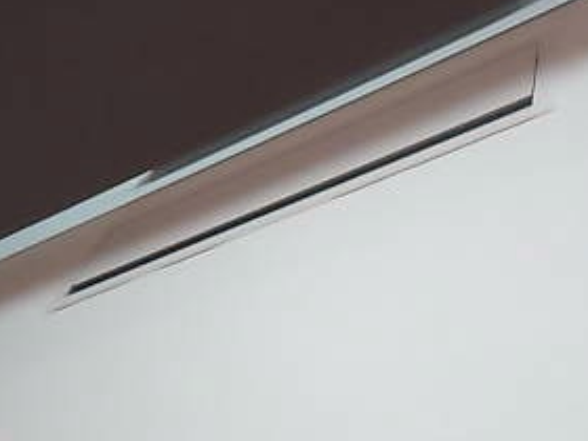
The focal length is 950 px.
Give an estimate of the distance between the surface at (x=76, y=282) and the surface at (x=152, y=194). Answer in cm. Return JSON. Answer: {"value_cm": 11.6}
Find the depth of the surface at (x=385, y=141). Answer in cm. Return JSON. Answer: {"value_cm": 62.3}
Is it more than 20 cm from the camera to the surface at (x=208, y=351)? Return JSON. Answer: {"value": true}
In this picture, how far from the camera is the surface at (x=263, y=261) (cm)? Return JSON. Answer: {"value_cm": 57.1}
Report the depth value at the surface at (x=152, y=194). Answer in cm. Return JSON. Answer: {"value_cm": 80.7}
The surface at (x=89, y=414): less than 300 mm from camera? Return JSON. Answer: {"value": false}
